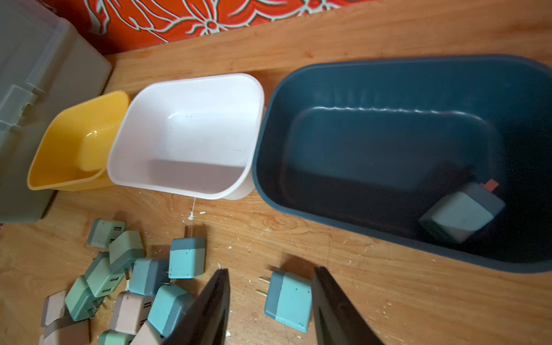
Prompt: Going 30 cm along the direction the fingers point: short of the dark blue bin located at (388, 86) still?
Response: no

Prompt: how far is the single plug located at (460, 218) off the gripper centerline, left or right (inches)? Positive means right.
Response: 6

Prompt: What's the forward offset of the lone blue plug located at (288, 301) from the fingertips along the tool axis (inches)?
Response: 2

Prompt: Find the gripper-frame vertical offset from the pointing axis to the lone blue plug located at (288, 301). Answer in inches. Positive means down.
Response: 4

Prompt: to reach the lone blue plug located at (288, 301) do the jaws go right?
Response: yes

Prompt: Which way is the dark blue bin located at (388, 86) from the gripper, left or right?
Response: right

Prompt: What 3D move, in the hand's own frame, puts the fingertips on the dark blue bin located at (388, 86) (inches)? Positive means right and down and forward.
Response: (5, -3, 7)

